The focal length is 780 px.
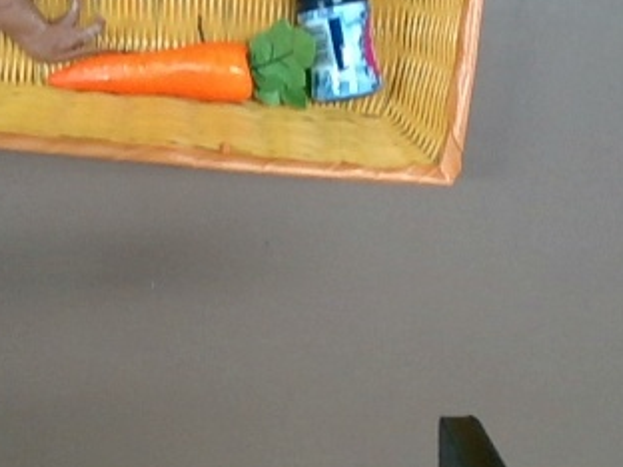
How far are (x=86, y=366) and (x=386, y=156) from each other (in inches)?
10.56

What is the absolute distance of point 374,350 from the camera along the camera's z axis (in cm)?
59.4

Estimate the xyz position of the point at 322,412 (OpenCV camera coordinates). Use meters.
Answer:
(0.007, 0.133, 0.601)

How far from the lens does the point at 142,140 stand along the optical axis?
0.494 metres

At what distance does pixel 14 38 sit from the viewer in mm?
501

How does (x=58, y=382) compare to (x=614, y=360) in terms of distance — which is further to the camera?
(x=614, y=360)

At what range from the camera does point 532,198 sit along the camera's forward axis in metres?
0.578

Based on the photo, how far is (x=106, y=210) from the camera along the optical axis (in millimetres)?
549

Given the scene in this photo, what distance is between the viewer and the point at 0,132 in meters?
0.478

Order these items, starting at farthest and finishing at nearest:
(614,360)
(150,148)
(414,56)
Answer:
(614,360) → (414,56) → (150,148)

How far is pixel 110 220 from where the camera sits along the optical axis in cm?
55.1

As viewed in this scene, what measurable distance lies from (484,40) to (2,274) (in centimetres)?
38.5

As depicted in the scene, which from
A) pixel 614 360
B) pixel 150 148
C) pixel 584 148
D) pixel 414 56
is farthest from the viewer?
pixel 614 360

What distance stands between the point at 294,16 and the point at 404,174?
0.135 metres

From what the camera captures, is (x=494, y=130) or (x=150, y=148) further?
(x=494, y=130)

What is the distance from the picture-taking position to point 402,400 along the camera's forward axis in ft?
1.987

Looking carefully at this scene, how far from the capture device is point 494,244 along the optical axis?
58.4cm

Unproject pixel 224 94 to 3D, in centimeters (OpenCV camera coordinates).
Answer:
(-5.9, -9.4, 51.5)

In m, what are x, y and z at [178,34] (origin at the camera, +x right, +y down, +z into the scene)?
(-0.094, -0.140, 0.530)

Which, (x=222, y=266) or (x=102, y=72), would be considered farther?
(x=222, y=266)

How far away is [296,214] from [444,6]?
7.01 inches

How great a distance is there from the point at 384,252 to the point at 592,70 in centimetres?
19.9

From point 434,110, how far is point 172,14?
0.634 ft
